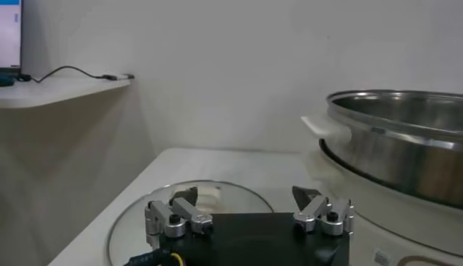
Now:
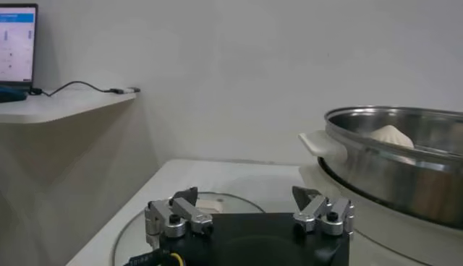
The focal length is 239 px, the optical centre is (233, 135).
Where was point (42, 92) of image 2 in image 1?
[31, 78]
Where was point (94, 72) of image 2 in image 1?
[86, 58]
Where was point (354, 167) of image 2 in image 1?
[358, 148]
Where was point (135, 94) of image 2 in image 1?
[129, 80]
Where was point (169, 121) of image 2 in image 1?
[165, 109]
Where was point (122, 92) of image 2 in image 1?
[115, 78]
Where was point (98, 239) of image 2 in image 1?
[93, 228]
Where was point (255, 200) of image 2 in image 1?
[256, 188]
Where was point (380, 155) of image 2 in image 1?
[385, 135]
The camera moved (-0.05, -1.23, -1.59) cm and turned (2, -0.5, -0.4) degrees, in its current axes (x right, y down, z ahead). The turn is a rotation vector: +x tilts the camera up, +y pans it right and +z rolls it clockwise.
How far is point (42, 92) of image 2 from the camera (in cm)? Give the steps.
Match in image 1: (31, 78)
Lens distortion: small
With the camera's turn undone = (31, 78) rotated by (-2, 0.5, 0.4) degrees = (36, 86)
Disparity in x = 36 − 42 = -6 px, too small to triangulate
Estimated depth ≈ 61.8 cm
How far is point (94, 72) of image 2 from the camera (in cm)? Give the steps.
Match in image 1: (86, 58)
Lens distortion: small
With the camera's turn undone = (86, 58) rotated by (-2, 0.5, 0.4) degrees = (91, 66)
Disparity in y = 66 − 72 = -6 px, too small to triangulate
Estimated depth ≈ 72.2 cm
